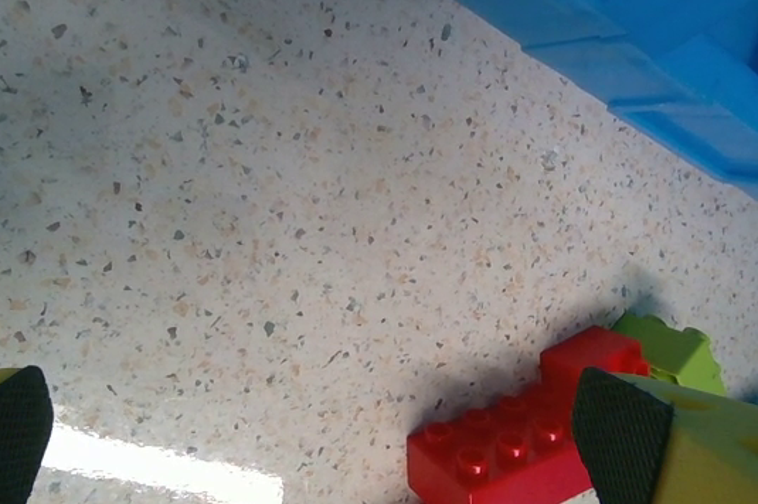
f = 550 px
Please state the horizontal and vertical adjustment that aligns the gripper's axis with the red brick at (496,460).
Right 0.058 m, down 0.079 m

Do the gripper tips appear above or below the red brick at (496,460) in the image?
Above

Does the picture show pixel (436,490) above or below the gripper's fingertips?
Below

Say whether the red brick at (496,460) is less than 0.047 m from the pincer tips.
No

